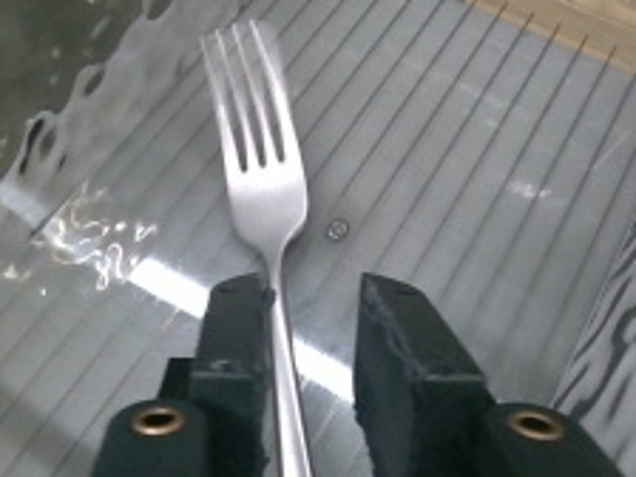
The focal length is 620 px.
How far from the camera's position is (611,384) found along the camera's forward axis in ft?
0.471

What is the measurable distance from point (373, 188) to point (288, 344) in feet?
0.194

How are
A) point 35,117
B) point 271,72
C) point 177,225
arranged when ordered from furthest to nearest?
1. point 271,72
2. point 177,225
3. point 35,117

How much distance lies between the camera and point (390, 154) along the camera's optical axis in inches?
8.02

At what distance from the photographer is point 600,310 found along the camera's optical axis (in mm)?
182

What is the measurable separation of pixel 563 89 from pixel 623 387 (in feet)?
0.393

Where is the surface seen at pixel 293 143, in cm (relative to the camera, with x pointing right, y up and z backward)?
(-0.8, 2.9, -19.5)

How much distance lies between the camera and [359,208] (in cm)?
19.3

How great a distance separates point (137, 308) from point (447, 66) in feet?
0.442

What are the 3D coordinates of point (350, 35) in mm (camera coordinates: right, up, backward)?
(11, 72, -226)

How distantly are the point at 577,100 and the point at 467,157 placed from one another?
4.7 centimetres

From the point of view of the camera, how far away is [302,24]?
0.742 feet

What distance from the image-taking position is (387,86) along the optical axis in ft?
0.710

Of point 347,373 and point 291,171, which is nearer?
point 347,373

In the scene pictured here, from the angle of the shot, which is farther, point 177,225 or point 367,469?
point 177,225

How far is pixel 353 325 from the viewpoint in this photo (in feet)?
0.574

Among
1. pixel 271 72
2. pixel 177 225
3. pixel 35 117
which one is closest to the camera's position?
pixel 35 117

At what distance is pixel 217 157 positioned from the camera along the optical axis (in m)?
0.195

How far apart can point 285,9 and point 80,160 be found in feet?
0.318

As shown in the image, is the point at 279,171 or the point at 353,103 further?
the point at 353,103

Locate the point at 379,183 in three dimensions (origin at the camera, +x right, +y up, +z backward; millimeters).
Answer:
(18, 17, -198)

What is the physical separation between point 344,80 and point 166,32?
62 mm

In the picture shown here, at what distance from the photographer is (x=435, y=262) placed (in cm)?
18.8
